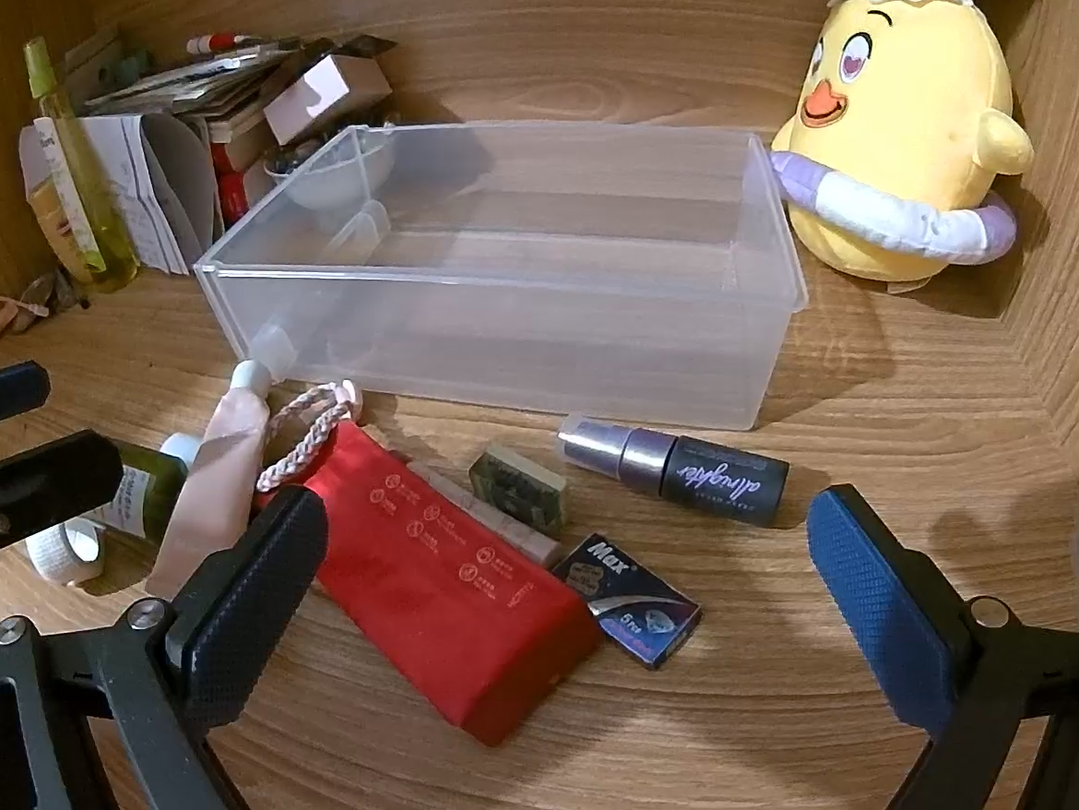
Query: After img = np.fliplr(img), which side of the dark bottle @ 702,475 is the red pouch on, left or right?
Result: Right
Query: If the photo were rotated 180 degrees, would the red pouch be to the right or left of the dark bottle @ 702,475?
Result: Right
